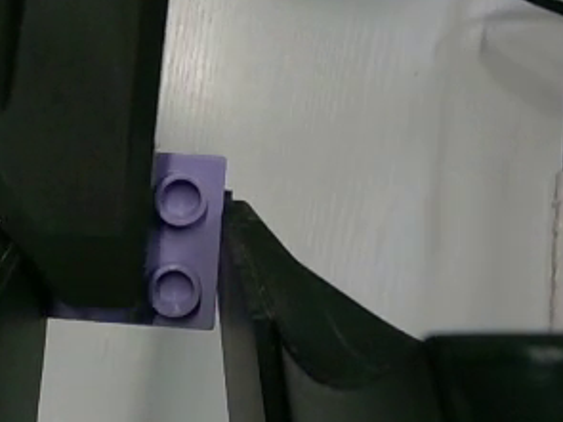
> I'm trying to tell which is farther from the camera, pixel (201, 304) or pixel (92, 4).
pixel (201, 304)
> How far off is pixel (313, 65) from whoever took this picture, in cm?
42.6 centimetres
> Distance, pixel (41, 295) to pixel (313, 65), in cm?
32.3 centimetres
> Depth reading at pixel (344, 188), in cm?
41.6 centimetres
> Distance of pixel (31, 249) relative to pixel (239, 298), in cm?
3.4 centimetres
